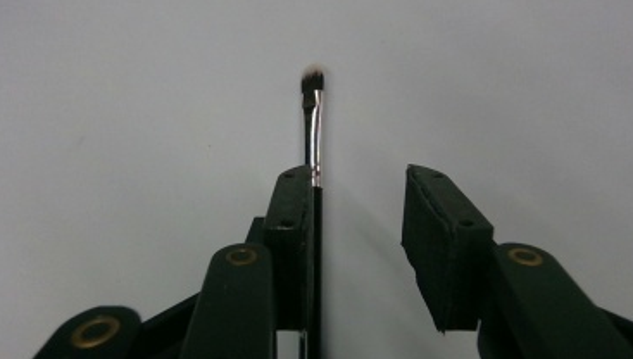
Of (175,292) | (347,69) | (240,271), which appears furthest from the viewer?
(347,69)

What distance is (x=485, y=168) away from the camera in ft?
0.486

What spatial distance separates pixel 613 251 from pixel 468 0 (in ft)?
0.400

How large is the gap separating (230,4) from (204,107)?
0.053 metres

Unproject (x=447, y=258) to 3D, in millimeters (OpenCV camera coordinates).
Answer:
(27, 16, 76)

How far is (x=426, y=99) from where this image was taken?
0.157m

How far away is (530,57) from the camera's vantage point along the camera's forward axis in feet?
0.529

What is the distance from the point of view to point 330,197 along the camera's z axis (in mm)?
146

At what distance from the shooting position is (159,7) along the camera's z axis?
6.74 inches

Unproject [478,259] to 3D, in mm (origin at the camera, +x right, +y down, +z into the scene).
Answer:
(32, 16, 74)

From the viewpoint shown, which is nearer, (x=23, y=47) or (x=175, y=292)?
(x=175, y=292)

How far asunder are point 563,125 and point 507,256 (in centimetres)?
11.2

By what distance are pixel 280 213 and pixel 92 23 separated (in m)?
0.151

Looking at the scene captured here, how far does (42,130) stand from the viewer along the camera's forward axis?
0.156 meters

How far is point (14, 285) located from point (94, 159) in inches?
2.08

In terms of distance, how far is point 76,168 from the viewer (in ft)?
0.496

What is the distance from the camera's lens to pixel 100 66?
0.536ft

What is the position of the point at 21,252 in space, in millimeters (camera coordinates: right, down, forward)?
(-111, 27, 143)

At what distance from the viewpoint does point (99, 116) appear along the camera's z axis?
157mm

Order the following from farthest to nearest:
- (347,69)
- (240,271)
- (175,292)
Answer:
(347,69)
(175,292)
(240,271)

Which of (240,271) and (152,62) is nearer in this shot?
(240,271)

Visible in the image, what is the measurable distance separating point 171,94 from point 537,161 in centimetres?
15.4
